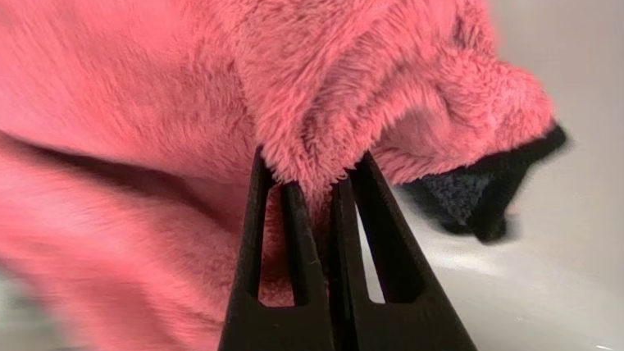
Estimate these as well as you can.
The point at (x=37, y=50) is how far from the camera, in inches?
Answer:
6.1 in
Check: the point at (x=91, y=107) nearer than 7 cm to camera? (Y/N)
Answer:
N
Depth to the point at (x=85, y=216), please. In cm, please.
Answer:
16.4 cm
